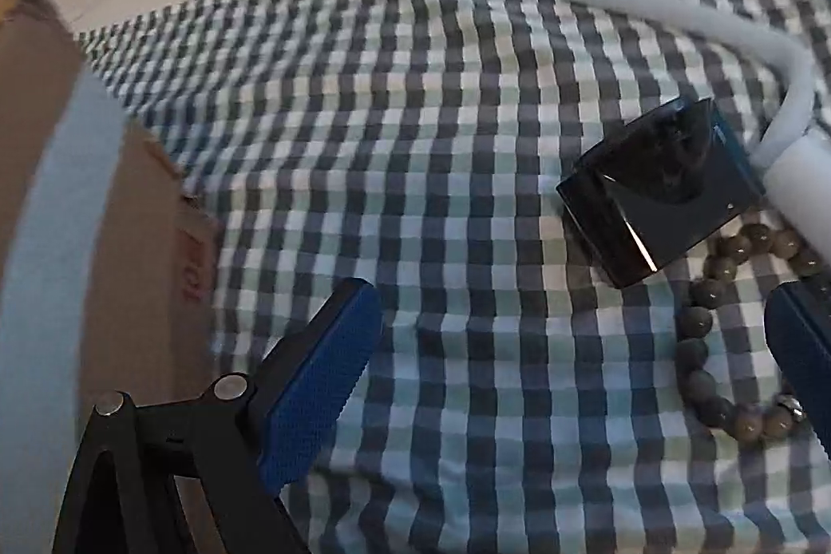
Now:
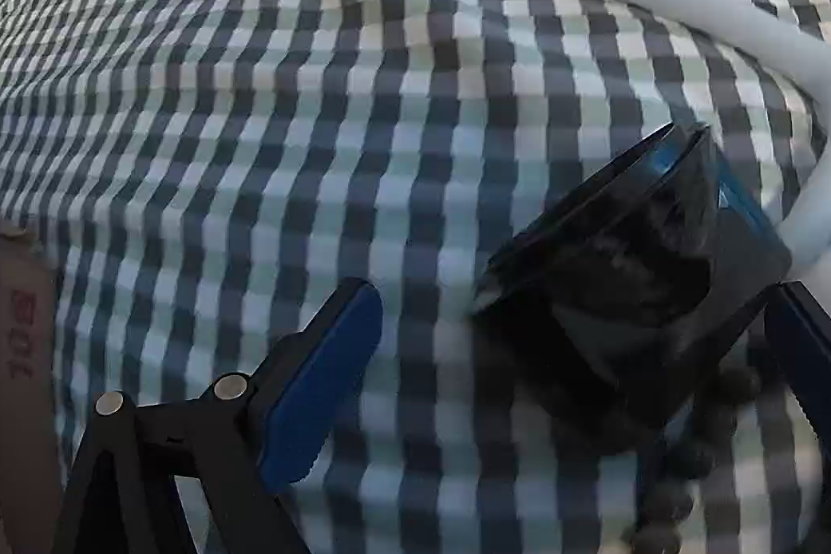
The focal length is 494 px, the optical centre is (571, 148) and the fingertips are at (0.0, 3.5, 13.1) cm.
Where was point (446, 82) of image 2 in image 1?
[529, 78]
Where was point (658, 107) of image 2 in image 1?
[670, 84]
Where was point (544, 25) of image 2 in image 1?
[589, 38]
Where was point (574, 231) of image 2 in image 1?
[620, 149]
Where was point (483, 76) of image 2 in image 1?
[554, 72]
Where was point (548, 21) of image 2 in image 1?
[591, 36]
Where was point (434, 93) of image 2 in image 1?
[522, 85]
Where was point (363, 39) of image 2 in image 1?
[465, 54]
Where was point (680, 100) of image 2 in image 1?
[684, 79]
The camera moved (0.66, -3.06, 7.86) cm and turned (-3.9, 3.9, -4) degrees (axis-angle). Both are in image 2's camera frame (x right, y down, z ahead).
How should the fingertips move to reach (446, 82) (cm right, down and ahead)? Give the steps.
Match in image 1: (529, 78)
Lens distortion: too large to triangulate
Depth: about 15.1 cm
Right of the camera = (x - centre x) * depth / focal length = (446 - 571) * 15.1 / 494 = -3.8 cm
Down from the camera = (y - centre y) * depth / focal length = (82 - 148) * 15.1 / 494 = -2.0 cm
From the fingertips = (right, down, depth) - fingertips = (-3.8, -2.0, 15.1) - (0.0, 3.5, 13.1) = (-3.8, -5.5, 2.0) cm
Would the fingertips close on that exact spot? no
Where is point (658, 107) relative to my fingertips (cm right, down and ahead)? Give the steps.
Match in image 1: (670, 84)
Lens distortion: small
Corrected for the turn = (670, 84) rotated by (3.9, -3.9, 4) degrees = (642, 56)
Shift in y = 56 - 107 = -51 px
Pixels from centre = 56 - 148 = -92 px
Depth = (focal length * move down - pixels from centre * move ahead) / shift = (494 * (-3.06) - (-92) * 7.86) / (-51) = (-1511.64 - (-723.12)) / (-51) = -788.52 / (-51) = 15.5 cm
Right of the camera = (x - centre x) * depth / focal length = (658 - 571) * 15.5 / 494 = 2.7 cm
Down from the camera = (y - centre y) * depth / focal length = (107 - 148) * 15.5 / 494 = -1.3 cm
From the fingertips = (right, down, depth) - fingertips = (2.7, -1.3, 15.5) - (0.0, 3.5, 13.1) = (2.7, -4.8, 2.4) cm
Would the fingertips close on that exact spot? no
